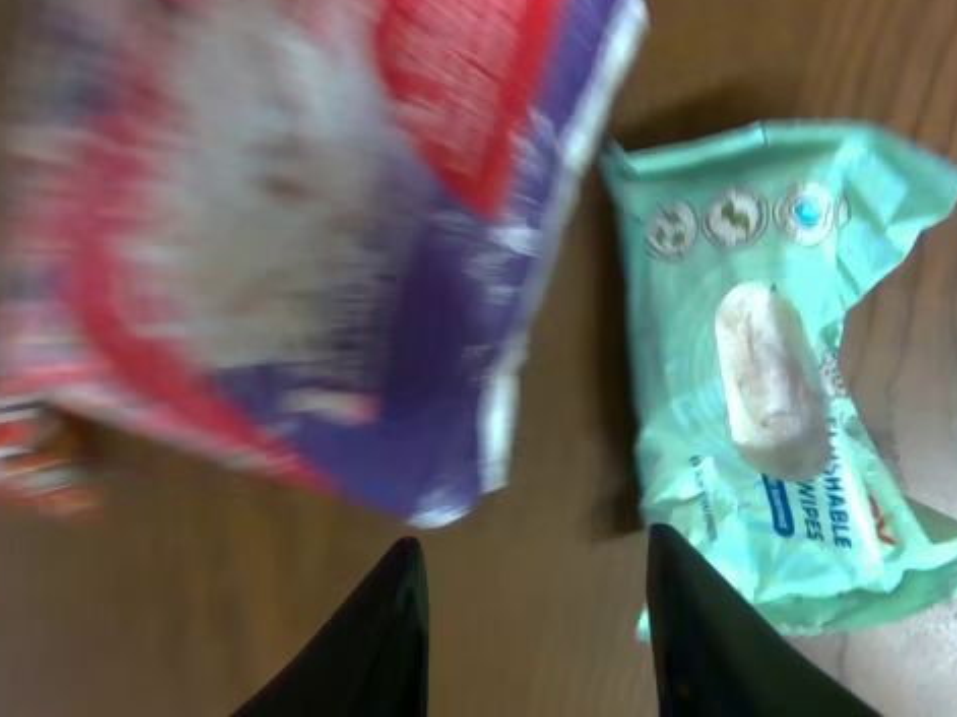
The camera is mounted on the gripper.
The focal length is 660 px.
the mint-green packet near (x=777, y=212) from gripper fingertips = 9.2 centimetres
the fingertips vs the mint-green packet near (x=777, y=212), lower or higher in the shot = lower
